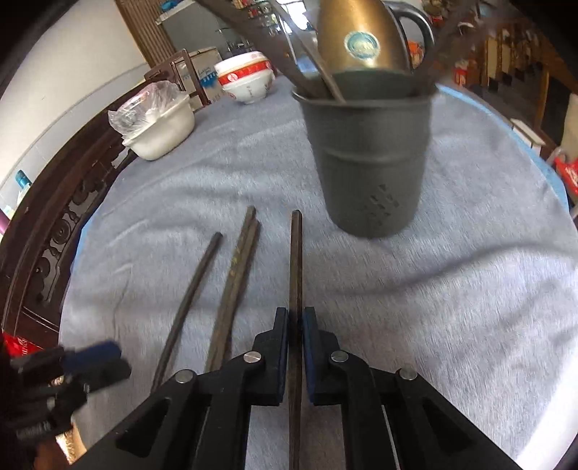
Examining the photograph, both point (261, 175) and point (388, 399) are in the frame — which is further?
point (261, 175)

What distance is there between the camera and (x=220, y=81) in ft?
1.118

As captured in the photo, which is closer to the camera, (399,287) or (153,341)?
(399,287)

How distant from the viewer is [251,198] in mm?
210

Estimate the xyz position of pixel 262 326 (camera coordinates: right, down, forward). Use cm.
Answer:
(-1.9, 4.7, 13.9)

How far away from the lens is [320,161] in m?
0.122

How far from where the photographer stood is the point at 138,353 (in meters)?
0.151

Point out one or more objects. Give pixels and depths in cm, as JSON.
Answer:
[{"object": "dark holder", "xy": [369, 159], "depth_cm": 9.5}]

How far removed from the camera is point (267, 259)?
6.55 inches

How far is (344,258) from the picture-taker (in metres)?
0.150

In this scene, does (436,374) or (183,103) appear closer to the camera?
(436,374)

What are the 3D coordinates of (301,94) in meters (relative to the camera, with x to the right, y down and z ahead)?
(0.004, -0.076, 0.085)

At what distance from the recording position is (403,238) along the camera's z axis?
14.5 cm

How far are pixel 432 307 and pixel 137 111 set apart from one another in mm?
519

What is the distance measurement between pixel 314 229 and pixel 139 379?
0.201 m

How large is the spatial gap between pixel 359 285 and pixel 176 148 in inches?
17.34

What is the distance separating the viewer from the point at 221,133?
0.338m

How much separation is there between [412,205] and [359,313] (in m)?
0.078
